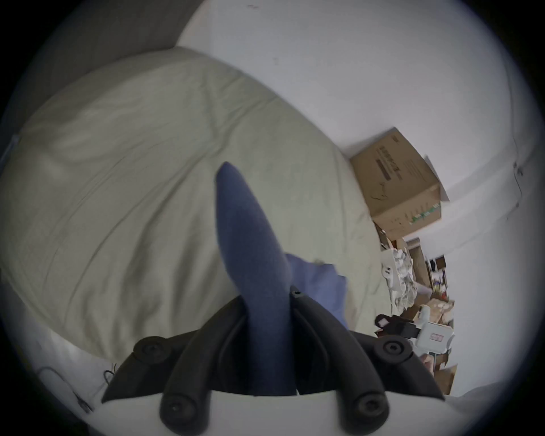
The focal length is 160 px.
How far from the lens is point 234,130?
14.58 inches

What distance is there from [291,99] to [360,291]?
3.539 feet

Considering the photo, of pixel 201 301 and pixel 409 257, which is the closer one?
pixel 201 301

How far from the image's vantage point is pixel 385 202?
0.830 m

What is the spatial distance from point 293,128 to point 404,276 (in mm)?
1063

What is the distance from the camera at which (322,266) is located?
35.8cm

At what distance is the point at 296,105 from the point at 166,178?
0.990m

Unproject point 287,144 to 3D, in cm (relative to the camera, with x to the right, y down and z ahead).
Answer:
(5.2, -26.0, 52.6)

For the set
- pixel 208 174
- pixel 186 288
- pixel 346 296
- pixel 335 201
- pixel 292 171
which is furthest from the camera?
pixel 335 201

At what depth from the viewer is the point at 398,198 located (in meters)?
0.759

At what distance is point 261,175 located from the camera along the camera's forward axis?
36.2 cm

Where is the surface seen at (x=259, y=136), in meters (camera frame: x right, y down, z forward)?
(-0.040, -0.242, 0.432)

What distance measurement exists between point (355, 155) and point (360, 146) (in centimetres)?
9.1

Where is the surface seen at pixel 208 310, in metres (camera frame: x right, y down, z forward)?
(-0.085, 0.121, 0.180)

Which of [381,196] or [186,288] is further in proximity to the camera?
[381,196]

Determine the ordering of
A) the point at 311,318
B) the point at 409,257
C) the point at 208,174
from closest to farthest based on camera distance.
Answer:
the point at 311,318 < the point at 208,174 < the point at 409,257

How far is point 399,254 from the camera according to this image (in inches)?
29.09

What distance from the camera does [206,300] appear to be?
18.6 centimetres

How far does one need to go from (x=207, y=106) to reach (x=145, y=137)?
21.5 cm

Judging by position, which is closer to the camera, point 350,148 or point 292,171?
point 292,171

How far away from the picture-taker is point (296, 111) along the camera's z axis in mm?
845

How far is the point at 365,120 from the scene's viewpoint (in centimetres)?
89.0

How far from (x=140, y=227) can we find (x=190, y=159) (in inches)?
6.01
